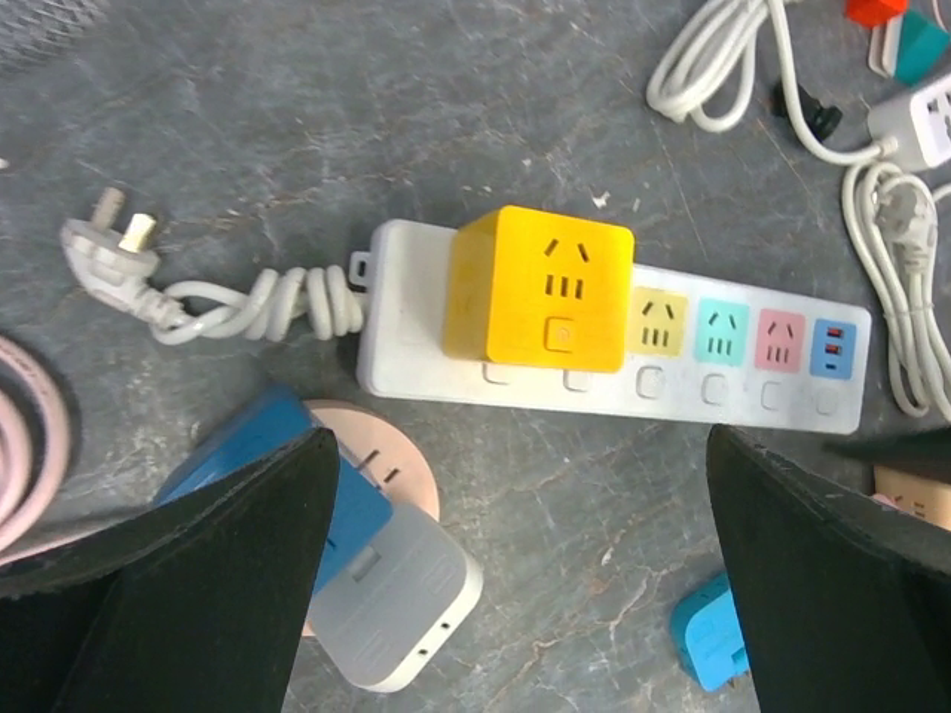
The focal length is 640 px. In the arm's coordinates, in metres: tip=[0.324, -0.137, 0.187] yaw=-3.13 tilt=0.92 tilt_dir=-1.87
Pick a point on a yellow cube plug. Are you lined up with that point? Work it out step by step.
Yellow cube plug: at (541, 263)
Spot straight below the gripper: (399, 394)
Offset right in the picture ≈ 0.043 m
Offset up in the picture ≈ 0.053 m
Picture right, in the arm's axes = (cos(yaw), sin(yaw)) = (cos(-3.13), sin(-3.13)) = (-1.000, -0.012)
Picture up, in the arm's axes = (-sin(yaw), cos(yaw)) = (0.012, -1.000)
Move = offset right × picture right + offset up × picture up = 0.043 × (-1.000, -0.012) + 0.053 × (0.012, -1.000) = (-0.042, -0.054) m
Target = tip + move = (0.324, -0.137) + (-0.042, -0.054) = (0.282, -0.191) m
Distance to move = √((-0.042)² + (-0.054)²) = 0.068 m
Lined up (within 0.02 m)? 0.068 ≥ 0.02, so no
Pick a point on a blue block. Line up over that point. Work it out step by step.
Blue block: at (708, 635)
Spot straight below the gripper: (399, 394)
Offset right in the picture ≈ 0.182 m
Offset up in the picture ≈ -0.150 m
Picture right, in the arm's axes = (cos(yaw), sin(yaw)) = (cos(-3.13), sin(-3.13)) = (-1.000, -0.012)
Picture up, in the arm's axes = (-sin(yaw), cos(yaw)) = (0.012, -1.000)
Move = offset right × picture right + offset up × picture up = 0.182 × (-1.000, -0.012) + (-0.150) × (0.012, -1.000) = (-0.184, 0.148) m
Target = tip + move = (0.324, -0.137) + (-0.184, 0.148) = (0.140, 0.011) m
Distance to move = √((-0.184)² + 0.148²) = 0.236 m
Lined up already (within 0.02 m)? 0.236 ≥ 0.02, so no
